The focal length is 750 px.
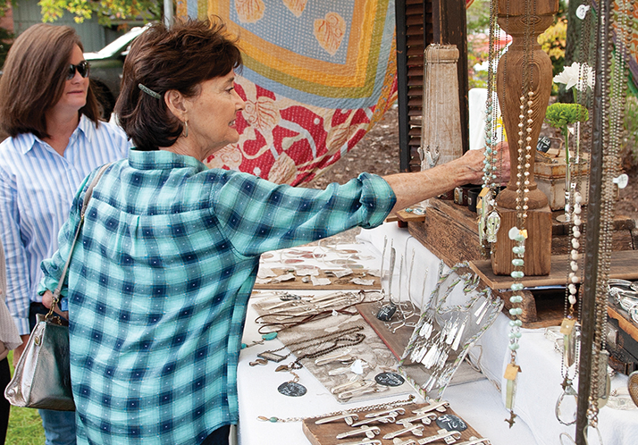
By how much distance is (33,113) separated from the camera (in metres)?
2.36

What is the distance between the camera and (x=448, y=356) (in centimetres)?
184

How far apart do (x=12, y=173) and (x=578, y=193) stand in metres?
1.65

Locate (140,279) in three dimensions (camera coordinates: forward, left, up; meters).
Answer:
(1.59, 0.37, -0.12)

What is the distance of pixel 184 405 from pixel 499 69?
104cm

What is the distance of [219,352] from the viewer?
1708 millimetres

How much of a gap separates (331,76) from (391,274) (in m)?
2.37

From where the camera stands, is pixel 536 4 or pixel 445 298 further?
pixel 445 298

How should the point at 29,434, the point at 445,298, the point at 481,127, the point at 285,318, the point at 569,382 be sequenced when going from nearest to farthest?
the point at 569,382 → the point at 445,298 → the point at 285,318 → the point at 481,127 → the point at 29,434

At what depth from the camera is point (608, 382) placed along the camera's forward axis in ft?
3.70

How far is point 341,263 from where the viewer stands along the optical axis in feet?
10.2

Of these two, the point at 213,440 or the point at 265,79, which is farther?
the point at 265,79

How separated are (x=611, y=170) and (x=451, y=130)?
1.14 metres

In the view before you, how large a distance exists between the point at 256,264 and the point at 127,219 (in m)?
0.32

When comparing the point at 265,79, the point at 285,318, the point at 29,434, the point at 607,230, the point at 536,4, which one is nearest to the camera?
the point at 607,230

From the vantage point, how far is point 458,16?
251cm

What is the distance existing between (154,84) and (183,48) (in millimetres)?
104

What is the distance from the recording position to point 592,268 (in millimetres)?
1046

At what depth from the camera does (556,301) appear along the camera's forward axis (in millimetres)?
1810

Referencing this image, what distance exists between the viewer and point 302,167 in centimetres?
465

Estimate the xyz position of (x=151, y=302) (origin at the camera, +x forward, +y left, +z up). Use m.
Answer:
(1.60, 0.35, -0.17)

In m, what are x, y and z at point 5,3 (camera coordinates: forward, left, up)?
(8.66, 3.50, 2.45)

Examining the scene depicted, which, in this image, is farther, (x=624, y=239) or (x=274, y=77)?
(x=274, y=77)
